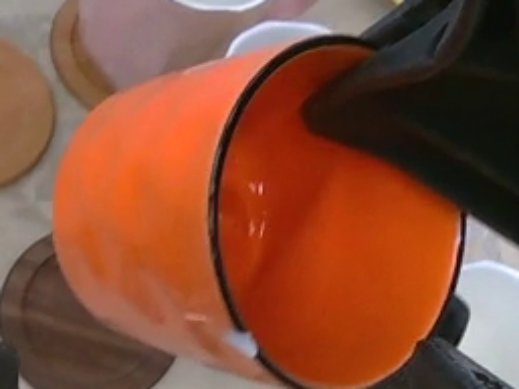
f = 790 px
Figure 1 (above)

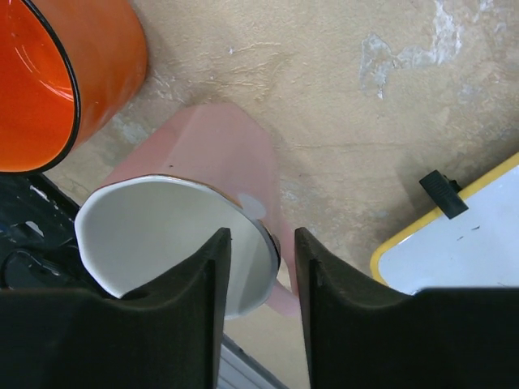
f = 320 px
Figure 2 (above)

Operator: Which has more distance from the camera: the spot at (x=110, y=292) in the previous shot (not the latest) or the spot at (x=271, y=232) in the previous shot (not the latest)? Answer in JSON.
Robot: {"answer": "spot at (x=271, y=232) in the previous shot (not the latest)"}
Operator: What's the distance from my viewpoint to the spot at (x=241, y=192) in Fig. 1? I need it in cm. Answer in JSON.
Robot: {"answer_cm": 24.9}
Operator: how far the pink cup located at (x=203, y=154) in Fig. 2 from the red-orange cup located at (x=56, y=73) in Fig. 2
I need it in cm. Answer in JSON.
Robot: {"answer_cm": 13.2}
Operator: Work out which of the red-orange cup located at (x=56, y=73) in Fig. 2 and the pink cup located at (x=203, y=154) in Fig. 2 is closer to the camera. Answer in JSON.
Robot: {"answer": "pink cup"}
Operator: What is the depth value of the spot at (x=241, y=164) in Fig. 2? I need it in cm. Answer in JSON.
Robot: {"answer_cm": 13.6}
